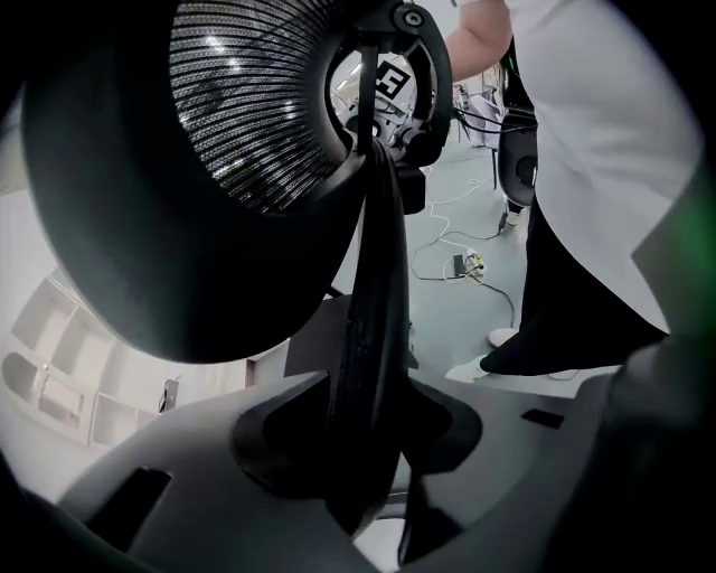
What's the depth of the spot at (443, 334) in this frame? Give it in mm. Approx. 842 mm
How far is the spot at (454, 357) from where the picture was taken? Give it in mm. Approx. 757 mm
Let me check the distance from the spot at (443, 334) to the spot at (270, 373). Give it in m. Approx. 1.455 m
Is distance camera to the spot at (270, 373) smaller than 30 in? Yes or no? No
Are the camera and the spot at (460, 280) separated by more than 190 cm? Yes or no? No
